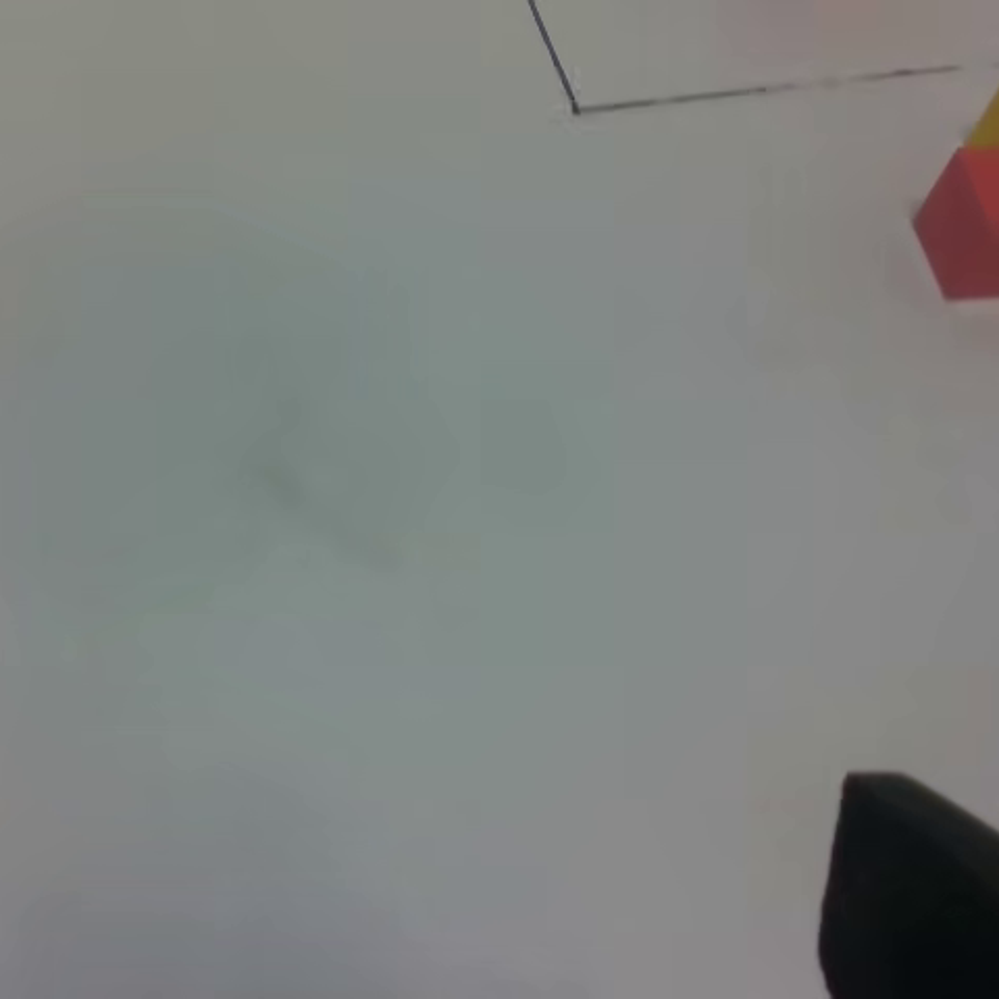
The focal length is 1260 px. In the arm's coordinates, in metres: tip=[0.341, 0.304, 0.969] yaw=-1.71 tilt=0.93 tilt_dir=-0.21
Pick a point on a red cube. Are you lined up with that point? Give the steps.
Red cube: at (964, 219)
Spot straight below the gripper: below the image
Error right in the image ≈ 0.245 m
Error up in the image ≈ 0.289 m
Image right, in the arm's axes = (cos(yaw), sin(yaw)) = (cos(-1.71), sin(-1.71)) = (-0.139, -0.990)
Image up, in the arm's axes = (-sin(yaw), cos(yaw)) = (0.990, -0.139)
Move = error right × image right + error up × image up = 0.245 × (-0.139, -0.990) + 0.289 × (0.990, -0.139) = (0.252, -0.283) m
Target = tip + move = (0.341, 0.304) + (0.252, -0.283) = (0.593, 0.021) m
Distance to move = √(0.252² + (-0.283)²) = 0.379 m
Lined up (within 0.02 m)? 0.379 ≥ 0.02, so no
